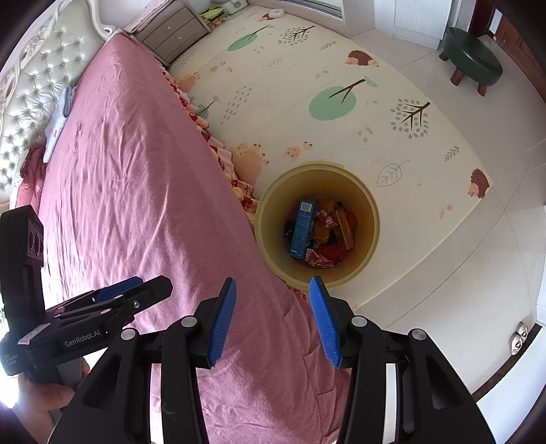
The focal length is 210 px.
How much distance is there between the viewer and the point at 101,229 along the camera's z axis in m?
0.334

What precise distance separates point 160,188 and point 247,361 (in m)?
0.281

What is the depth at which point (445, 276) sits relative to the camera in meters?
0.560

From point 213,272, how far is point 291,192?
375mm

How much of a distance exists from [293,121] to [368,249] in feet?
1.941

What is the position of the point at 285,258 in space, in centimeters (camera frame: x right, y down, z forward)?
(3.9, 8.1, 59.5)

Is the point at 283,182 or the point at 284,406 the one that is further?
the point at 283,182

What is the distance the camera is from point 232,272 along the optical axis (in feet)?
0.930

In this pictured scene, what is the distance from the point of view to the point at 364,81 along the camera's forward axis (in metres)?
0.666

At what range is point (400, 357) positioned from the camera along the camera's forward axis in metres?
0.062

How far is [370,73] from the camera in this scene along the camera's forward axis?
656 mm

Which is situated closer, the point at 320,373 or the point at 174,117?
the point at 320,373

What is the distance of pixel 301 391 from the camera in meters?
0.228

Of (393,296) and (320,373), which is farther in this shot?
(393,296)

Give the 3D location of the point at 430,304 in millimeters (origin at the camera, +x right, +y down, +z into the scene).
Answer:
(586, 278, 574)

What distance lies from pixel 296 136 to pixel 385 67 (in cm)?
57.7

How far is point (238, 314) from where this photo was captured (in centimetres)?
24.9
